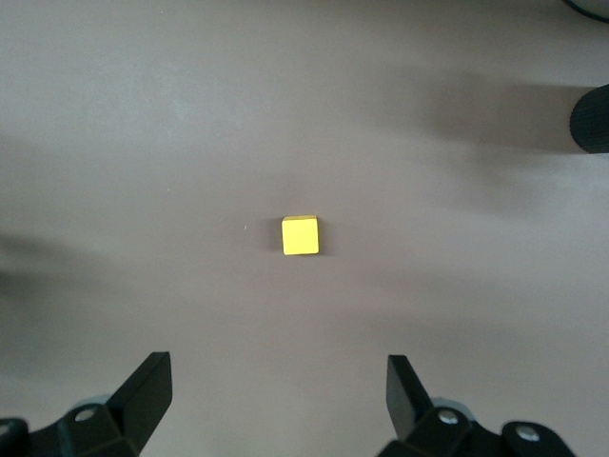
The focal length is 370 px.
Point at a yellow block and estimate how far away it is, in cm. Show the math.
Position in the image: (299, 228)
Edges: (299, 216), (301, 253)
Apparent size = √((301 − 299)² + (253 − 216)²) = 37 px
Physical size ≈ 5.2 cm
Depth = focal length × physical size ÷ apparent size = 370 × 5.2 ÷ 37 = 52.0 cm
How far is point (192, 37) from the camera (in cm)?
53.4
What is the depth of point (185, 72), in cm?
54.1
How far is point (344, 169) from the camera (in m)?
0.556
